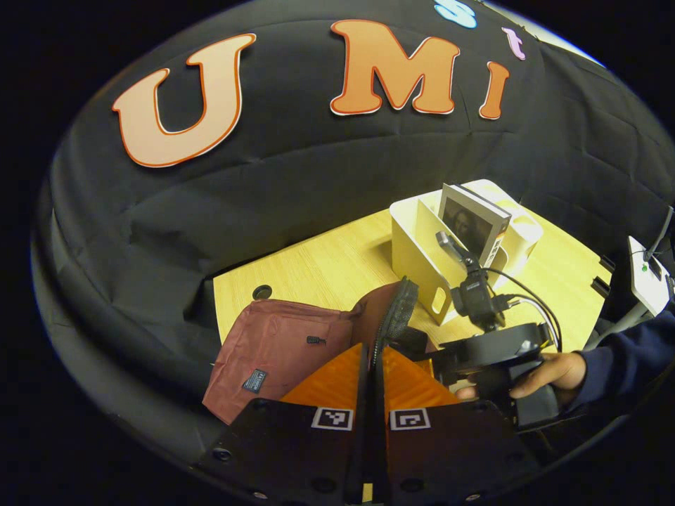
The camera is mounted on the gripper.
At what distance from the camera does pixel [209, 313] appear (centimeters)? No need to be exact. I'd say 51 cm.
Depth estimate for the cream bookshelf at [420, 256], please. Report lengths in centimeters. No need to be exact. The cream bookshelf at [420, 256] sits about 40 cm away.
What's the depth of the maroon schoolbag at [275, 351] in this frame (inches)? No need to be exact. Estimated at 13 in.
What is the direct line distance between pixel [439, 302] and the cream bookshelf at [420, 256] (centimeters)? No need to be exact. I get 12 cm.
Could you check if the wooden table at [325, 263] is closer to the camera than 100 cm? yes
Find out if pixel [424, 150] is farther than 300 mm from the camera yes
